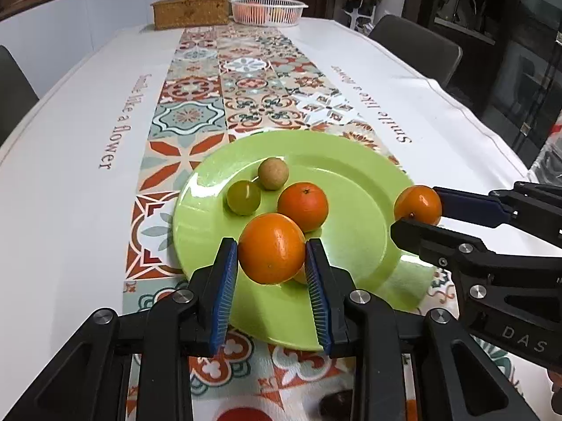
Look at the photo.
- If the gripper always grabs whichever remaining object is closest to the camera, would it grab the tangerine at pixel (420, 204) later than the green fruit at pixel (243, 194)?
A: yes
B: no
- B: no
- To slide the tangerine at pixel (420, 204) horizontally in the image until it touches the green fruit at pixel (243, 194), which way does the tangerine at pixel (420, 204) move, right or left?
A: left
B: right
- A: left
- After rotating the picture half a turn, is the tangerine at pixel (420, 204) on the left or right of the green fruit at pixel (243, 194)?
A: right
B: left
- B: left
